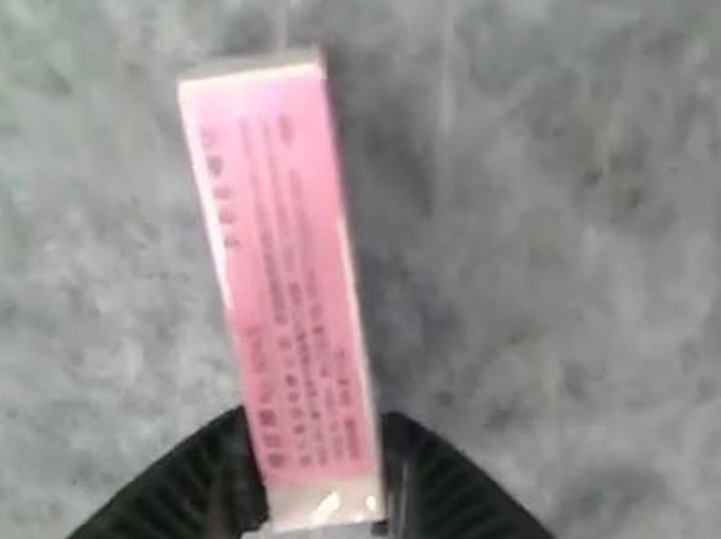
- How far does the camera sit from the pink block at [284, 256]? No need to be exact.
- Approximately 10 centimetres
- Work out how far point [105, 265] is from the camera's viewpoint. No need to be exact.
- Approximately 12 centimetres
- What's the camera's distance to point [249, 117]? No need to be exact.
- Approximately 9 centimetres
